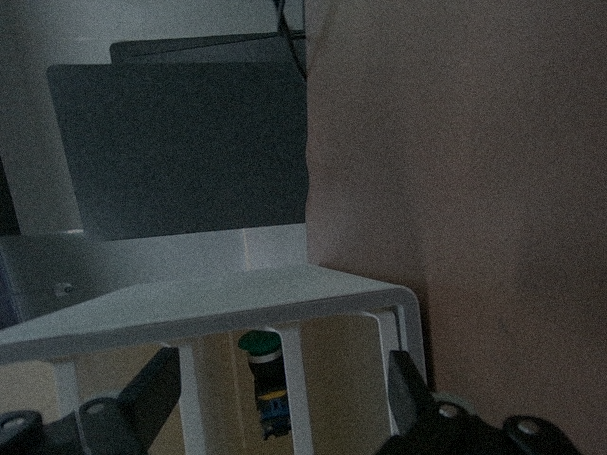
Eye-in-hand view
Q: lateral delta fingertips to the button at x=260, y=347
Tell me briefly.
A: My estimate is 2.4 cm left.
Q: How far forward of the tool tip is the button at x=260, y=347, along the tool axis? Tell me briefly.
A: Still 10.6 cm.
